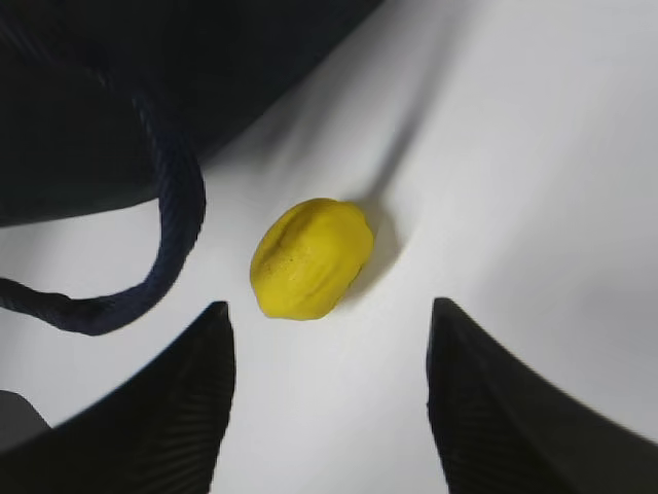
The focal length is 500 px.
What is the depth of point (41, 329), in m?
0.386
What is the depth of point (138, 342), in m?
0.336
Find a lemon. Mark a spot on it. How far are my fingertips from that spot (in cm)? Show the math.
Where the fingertips would meet: pixel (326, 334), depth ≈ 12.1 cm
Lemon: pixel (306, 261), depth ≈ 22.4 cm
Ahead = object depth − fingertip depth = 22.4 − 12.1 = 10.3 cm
Right of the fingertips ≈ -1.0 cm
Down from the fingertips ≈ -1.0 cm
Distance = √(ahead² + right² + down²) = √(10.3² + (-1.0)² + (-1.0)²) = 10.4 cm
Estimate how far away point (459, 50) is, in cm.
23.0
